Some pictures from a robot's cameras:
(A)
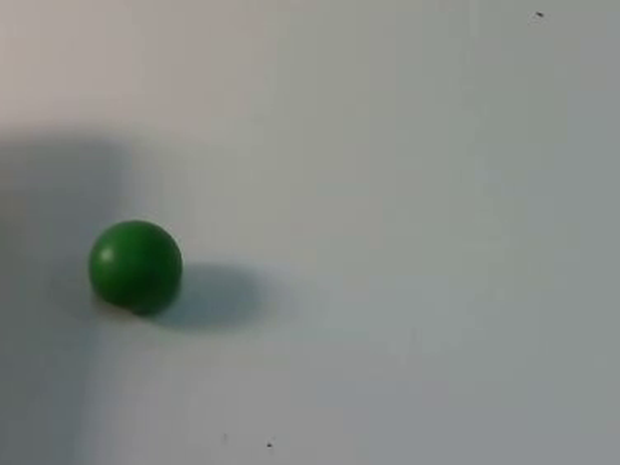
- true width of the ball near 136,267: 0.04 meters.
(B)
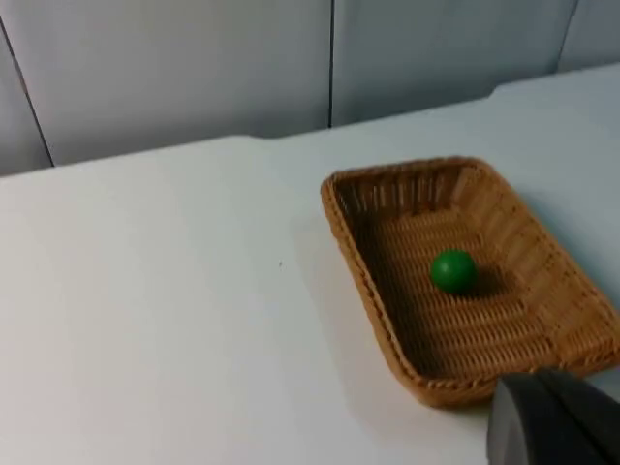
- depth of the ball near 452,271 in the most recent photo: 0.56 meters.
